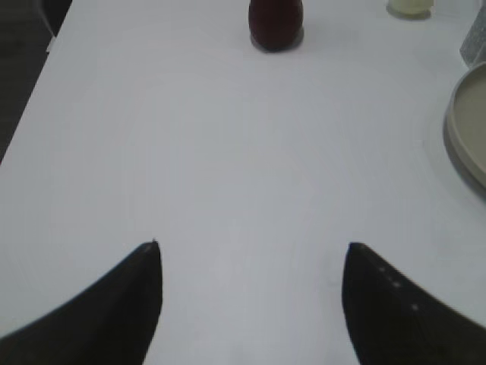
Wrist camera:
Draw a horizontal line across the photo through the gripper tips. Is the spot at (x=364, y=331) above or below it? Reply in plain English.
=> The spot at (x=364, y=331) appears below the gripper tips in the photo.
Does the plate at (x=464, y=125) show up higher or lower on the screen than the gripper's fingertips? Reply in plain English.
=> The plate at (x=464, y=125) is higher in the photo.
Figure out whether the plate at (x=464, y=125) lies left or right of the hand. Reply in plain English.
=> Pretty sure it's right.
